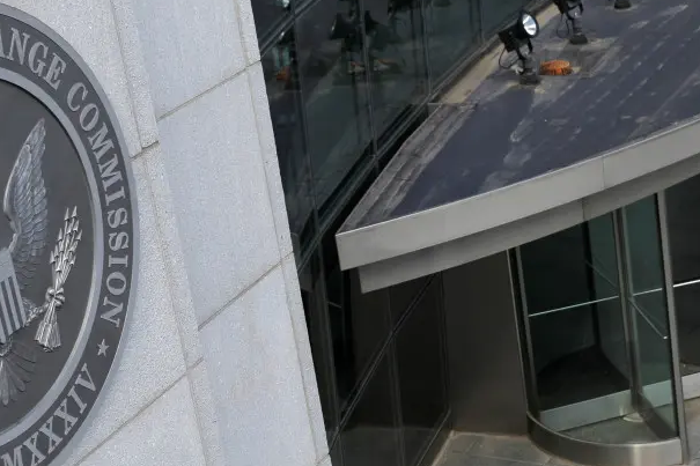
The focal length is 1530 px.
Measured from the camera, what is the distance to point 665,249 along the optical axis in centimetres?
1235

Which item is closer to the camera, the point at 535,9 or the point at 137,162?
the point at 137,162

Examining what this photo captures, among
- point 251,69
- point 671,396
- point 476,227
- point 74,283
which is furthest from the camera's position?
point 671,396

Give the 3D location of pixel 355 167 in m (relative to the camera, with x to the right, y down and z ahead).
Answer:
(0.04, -0.46, 10.72)

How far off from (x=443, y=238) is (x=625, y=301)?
342cm

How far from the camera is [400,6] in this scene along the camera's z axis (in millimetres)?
11427

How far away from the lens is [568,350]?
1342cm

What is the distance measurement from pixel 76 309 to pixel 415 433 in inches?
312

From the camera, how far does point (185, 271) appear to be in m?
6.33

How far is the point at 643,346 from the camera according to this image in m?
12.9

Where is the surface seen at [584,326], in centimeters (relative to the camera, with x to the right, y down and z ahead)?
(204, 82, 1333)

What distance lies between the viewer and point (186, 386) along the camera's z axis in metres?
6.21

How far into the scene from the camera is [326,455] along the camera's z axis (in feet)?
25.9

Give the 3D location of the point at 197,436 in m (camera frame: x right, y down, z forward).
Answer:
(-0.62, 0.83, 6.28)

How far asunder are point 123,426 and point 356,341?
19.1 feet

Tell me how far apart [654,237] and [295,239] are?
3.92 metres

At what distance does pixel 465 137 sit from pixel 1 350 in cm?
674

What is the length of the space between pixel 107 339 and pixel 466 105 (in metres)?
6.82

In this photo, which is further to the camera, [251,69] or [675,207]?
[675,207]

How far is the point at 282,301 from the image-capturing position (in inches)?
293

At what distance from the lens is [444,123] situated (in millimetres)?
11781

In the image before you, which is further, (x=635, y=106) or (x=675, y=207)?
(x=675, y=207)

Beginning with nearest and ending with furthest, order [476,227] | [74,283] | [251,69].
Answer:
[74,283], [251,69], [476,227]
